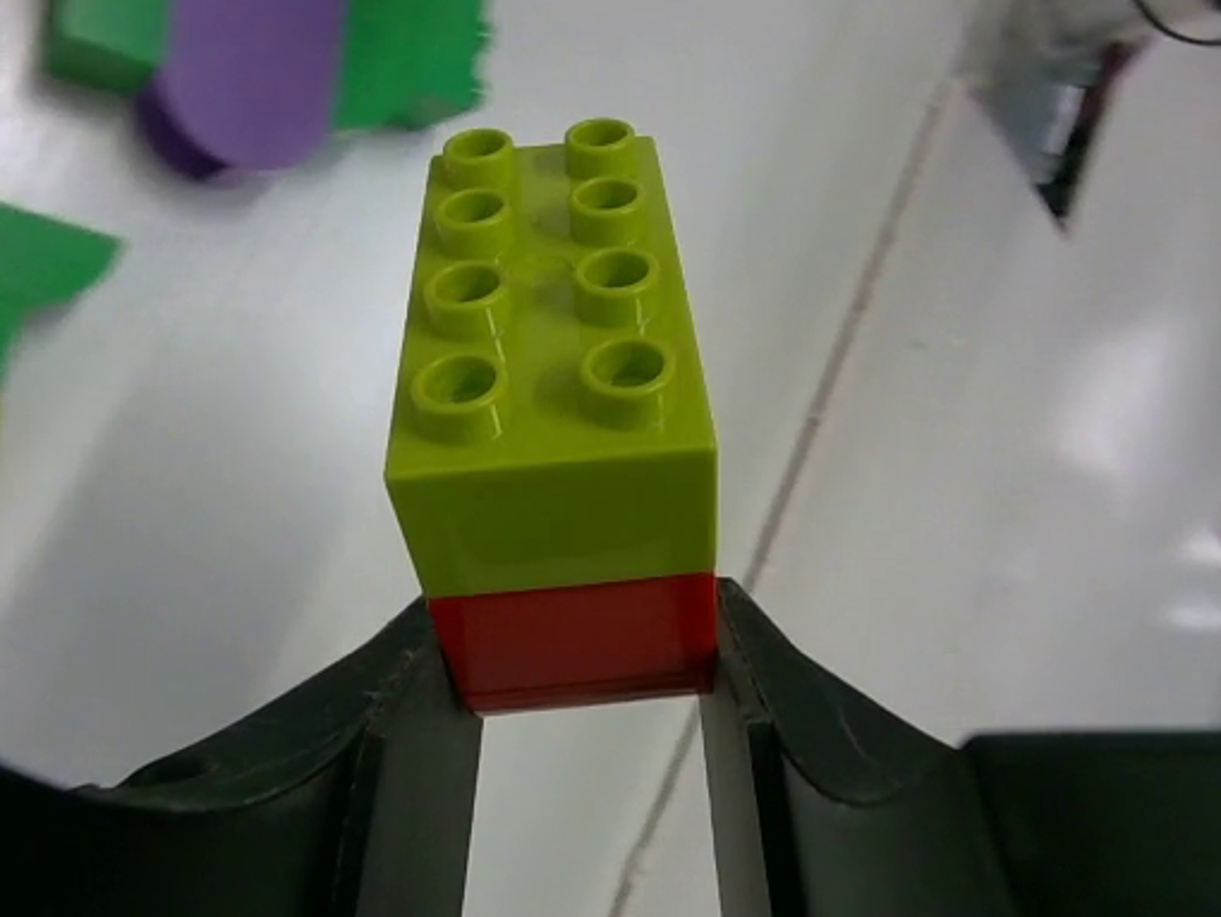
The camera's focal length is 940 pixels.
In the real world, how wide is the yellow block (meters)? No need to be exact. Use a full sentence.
The width of the yellow block is 0.03 m.
